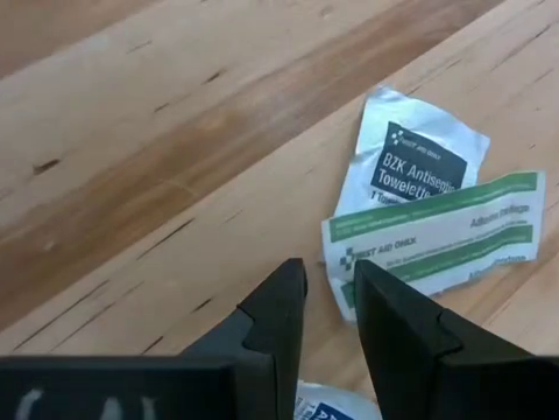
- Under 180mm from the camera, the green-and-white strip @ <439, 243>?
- yes
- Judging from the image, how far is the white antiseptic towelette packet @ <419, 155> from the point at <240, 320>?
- around 81mm
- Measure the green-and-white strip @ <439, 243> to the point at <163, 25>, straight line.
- around 104mm
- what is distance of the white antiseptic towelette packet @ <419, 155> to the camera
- around 119mm
